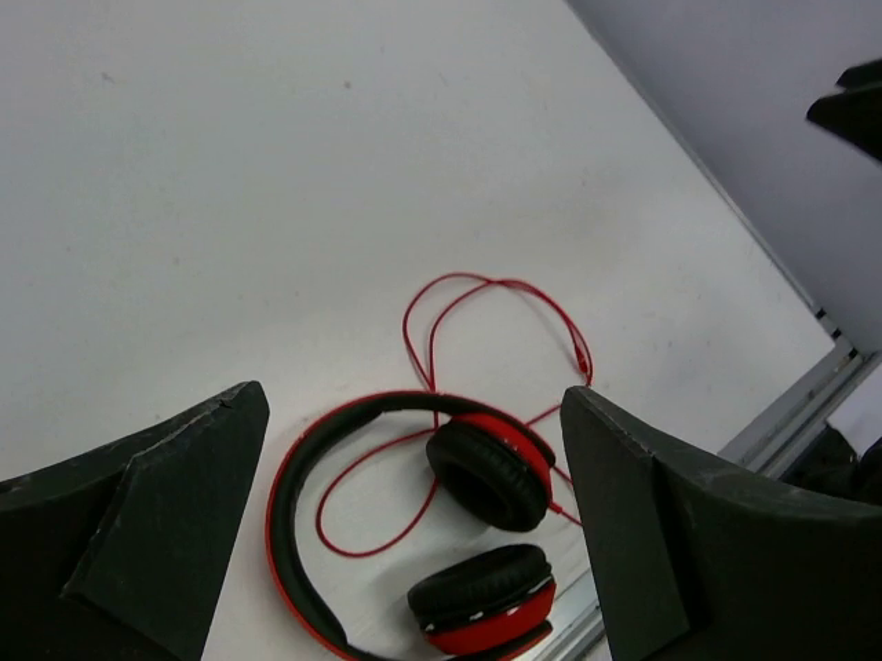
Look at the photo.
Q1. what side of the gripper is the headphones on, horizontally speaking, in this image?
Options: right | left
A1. right

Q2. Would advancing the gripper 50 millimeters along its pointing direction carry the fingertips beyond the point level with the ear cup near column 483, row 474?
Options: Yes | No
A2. No

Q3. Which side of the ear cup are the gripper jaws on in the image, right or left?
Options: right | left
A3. left

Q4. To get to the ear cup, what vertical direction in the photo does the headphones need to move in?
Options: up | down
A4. up

